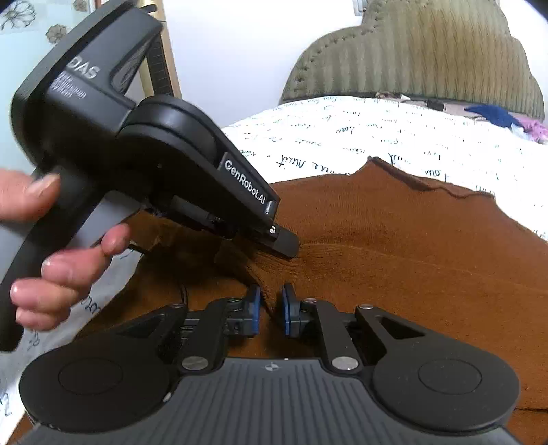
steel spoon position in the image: no steel spoon in this image
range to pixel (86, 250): 9.7 cm
